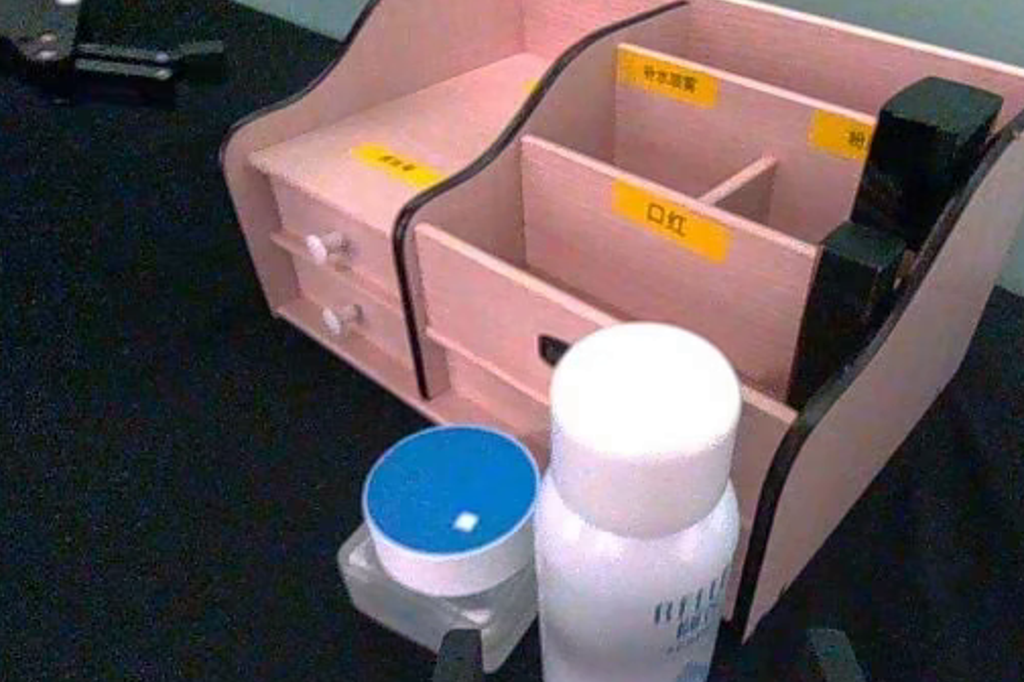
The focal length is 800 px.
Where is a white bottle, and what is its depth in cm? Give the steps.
Position in the image: (638, 563)
Edge pixels: (534, 562), (731, 565)
Size in pixels = √((731 - 534)² + (565 - 562)²) = 197 px
Physical size ≈ 4.1 cm
Depth = focal length · physical size / size in pixels = 800 · 4.1 / 197 = 16.6 cm
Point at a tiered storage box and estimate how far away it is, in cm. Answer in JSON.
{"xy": [634, 260], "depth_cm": 30.4}
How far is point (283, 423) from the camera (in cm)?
34.0
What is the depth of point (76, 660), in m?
0.257
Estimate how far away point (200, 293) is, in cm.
40.6
